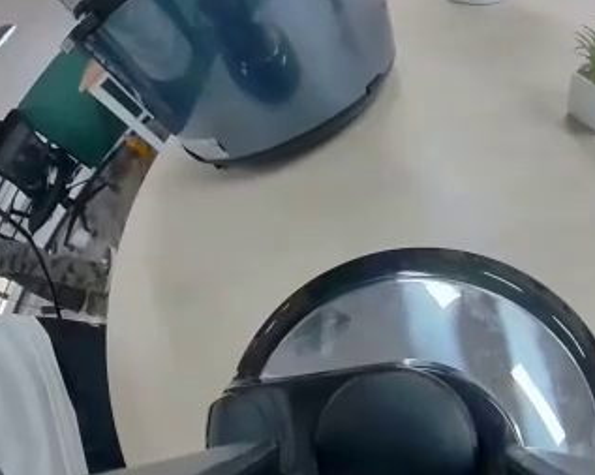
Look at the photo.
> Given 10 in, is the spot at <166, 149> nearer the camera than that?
no
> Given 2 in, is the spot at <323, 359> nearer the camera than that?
no
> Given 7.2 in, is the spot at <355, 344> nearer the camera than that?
yes
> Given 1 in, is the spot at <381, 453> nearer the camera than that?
no
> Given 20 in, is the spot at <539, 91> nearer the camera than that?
yes
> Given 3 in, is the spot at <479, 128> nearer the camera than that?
no
